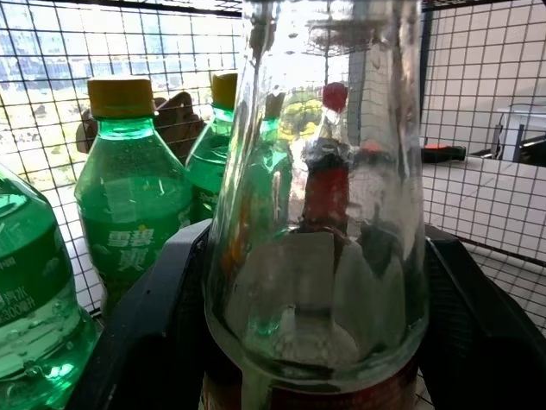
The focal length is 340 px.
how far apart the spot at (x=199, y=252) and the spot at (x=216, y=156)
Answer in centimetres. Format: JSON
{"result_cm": 12.7}
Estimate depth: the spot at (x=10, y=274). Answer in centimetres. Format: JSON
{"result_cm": 13.5}
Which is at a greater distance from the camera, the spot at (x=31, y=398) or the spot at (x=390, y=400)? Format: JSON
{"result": "spot at (x=31, y=398)"}
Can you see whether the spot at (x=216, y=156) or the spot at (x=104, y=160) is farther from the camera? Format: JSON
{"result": "spot at (x=216, y=156)"}
